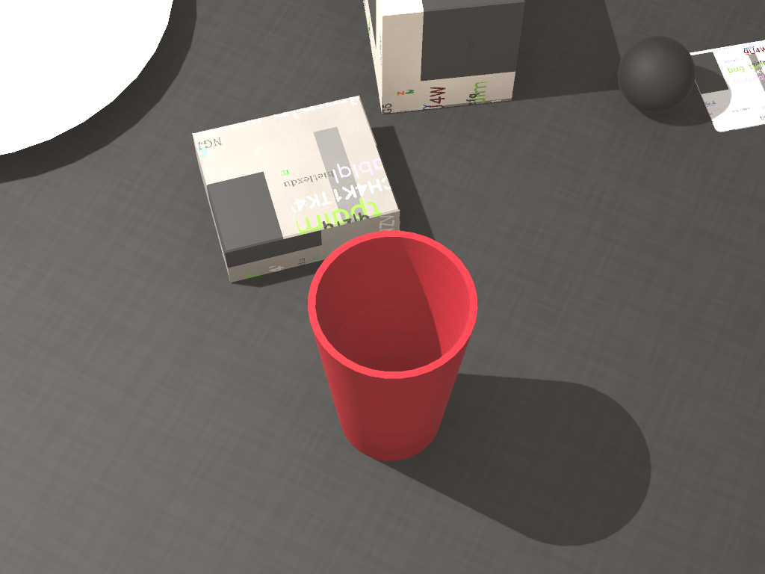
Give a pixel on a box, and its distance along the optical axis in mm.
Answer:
(294, 186), 659 mm

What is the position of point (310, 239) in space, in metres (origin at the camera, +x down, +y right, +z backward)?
(-0.023, -0.035, -0.652)

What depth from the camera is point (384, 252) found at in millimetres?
563

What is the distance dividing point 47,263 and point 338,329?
17.3cm

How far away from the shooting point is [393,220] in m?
0.658

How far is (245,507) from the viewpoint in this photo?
1.993 feet

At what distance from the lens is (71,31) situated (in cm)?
73.9

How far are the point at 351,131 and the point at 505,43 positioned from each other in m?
0.089

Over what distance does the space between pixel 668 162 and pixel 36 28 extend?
34.8 cm

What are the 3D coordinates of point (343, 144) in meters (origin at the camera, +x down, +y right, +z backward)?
(-0.071, -0.019, -0.671)

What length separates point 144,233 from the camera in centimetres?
67.9

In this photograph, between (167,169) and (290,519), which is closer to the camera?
(290,519)

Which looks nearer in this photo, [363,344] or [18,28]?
[363,344]

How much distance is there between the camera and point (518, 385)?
63.8 centimetres

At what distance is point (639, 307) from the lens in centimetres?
65.9

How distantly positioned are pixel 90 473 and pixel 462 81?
27.2 cm

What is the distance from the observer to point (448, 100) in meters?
0.714

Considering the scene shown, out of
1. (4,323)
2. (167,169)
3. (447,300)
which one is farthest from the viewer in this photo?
(167,169)
